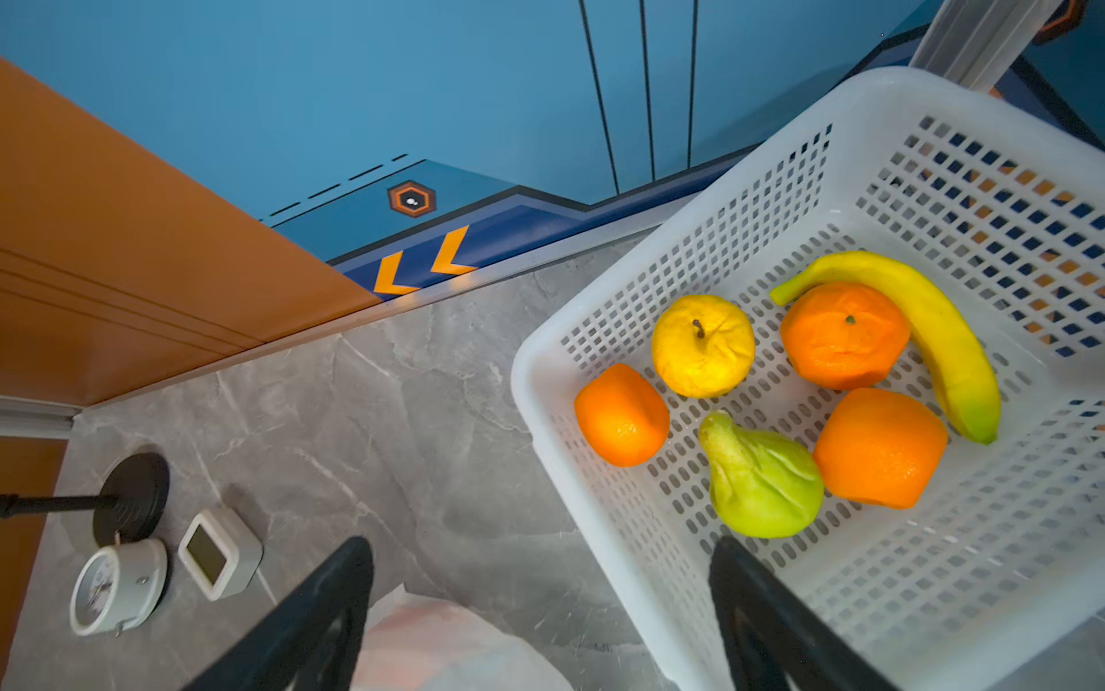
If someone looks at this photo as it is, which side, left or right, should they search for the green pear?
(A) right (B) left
(A)

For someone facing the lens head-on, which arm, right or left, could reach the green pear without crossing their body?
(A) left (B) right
(A)

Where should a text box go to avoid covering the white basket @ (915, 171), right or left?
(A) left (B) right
(A)

